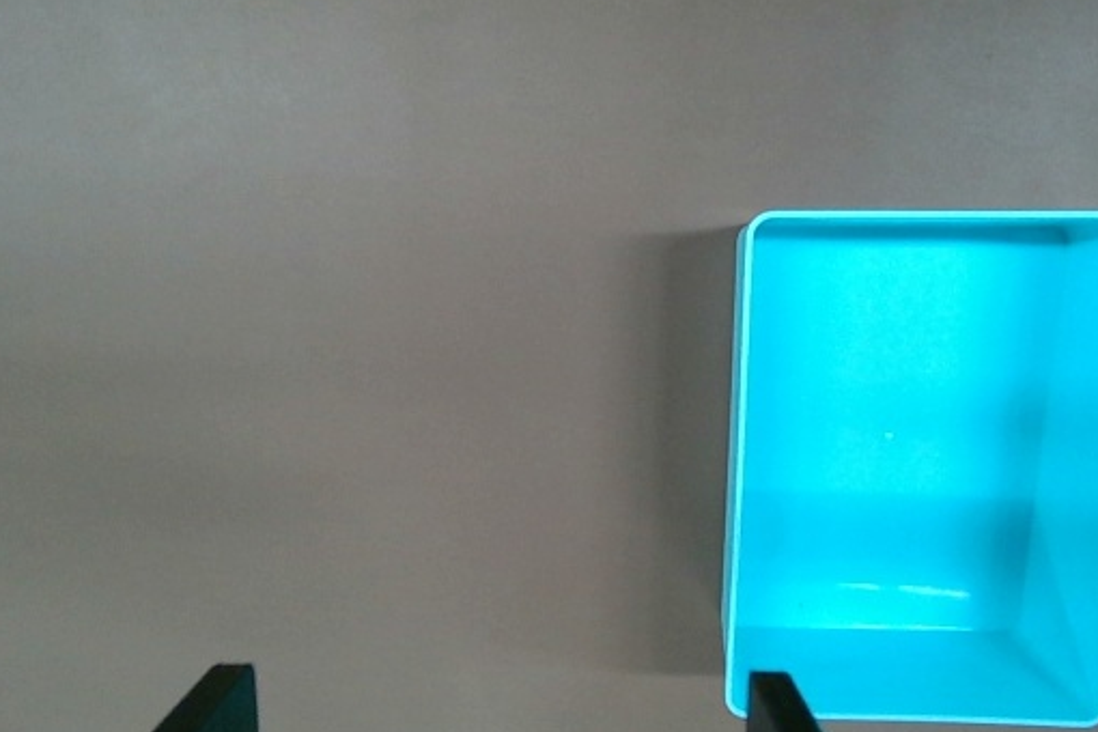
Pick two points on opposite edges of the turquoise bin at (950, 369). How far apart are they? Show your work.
Physical size ≈ 31.3 cm
Edges: (940, 720), (962, 213)
Size in pixels = √((962 - 940)² + (720 - 213)²) = 507 px
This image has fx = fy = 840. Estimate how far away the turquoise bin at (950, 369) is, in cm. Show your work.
Distance from the camera = focal length · physical size / size in pixels = 840 · 31.3 / 507 = 51.9 cm
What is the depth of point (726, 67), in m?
0.51
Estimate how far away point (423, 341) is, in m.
0.56
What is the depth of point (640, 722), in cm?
60.8
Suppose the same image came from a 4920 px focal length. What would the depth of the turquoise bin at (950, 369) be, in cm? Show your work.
Distance from the camera = focal length · physical size / size in pixels = 4920 · 31.3 / 507 = 303.7 cm
